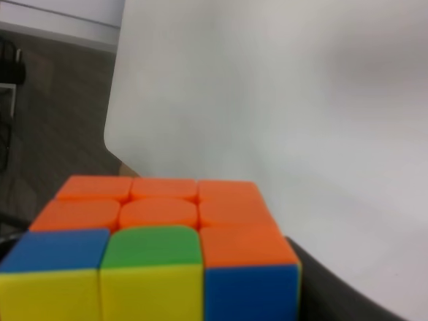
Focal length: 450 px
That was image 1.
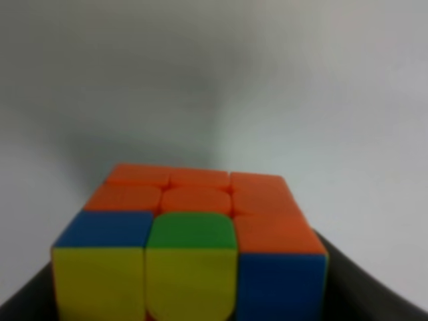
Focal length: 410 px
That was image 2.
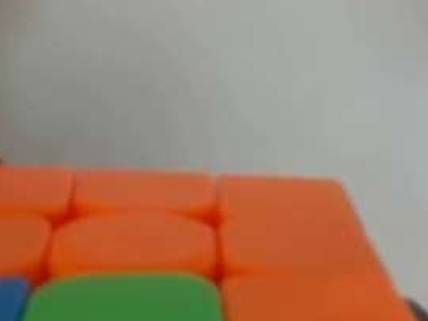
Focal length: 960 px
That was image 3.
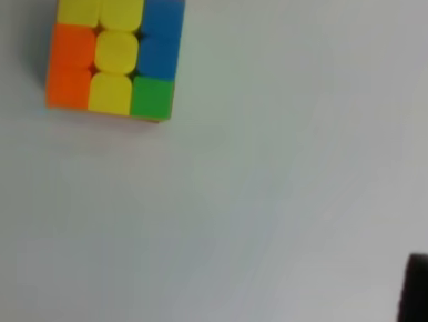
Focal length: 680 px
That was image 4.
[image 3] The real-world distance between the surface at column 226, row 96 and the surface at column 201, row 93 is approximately 2.1 cm.
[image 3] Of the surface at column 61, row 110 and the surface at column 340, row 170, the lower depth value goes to the surface at column 340, row 170.
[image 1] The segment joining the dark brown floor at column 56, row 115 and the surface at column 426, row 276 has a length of 273.5 cm.
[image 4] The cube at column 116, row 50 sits 29.7 cm from the camera.
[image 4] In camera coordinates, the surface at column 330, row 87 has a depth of 36.6 cm.
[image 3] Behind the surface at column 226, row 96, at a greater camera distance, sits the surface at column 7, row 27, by 21.0 cm.
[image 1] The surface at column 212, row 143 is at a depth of 53.8 cm.
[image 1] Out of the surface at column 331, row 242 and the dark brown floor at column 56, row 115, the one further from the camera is the dark brown floor at column 56, row 115.
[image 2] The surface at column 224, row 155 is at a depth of 19.8 cm.
